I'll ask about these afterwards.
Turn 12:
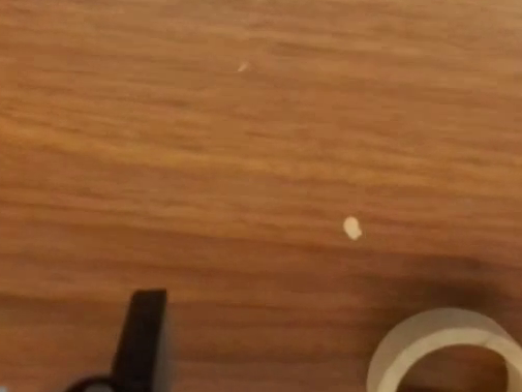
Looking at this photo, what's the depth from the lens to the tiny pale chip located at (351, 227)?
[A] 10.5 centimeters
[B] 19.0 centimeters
B

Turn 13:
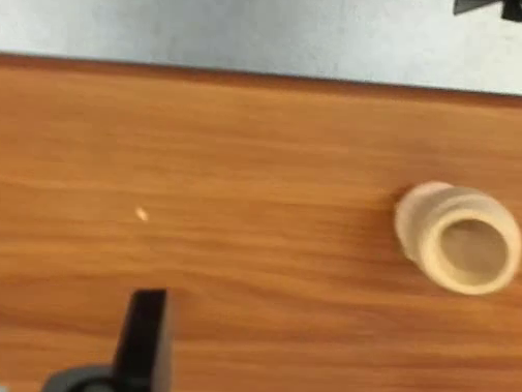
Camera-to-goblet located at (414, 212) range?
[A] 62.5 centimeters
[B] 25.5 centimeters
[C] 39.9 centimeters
C

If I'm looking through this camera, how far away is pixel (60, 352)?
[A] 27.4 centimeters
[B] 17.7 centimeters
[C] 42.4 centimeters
C

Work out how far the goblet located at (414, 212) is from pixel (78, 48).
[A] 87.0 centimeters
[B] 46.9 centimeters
A

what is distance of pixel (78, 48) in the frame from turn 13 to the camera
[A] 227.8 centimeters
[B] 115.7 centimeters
B

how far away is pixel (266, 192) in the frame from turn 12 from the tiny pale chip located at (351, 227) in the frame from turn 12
2.3 centimeters

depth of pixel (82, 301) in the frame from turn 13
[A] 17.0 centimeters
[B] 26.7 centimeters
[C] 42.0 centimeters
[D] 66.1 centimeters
C

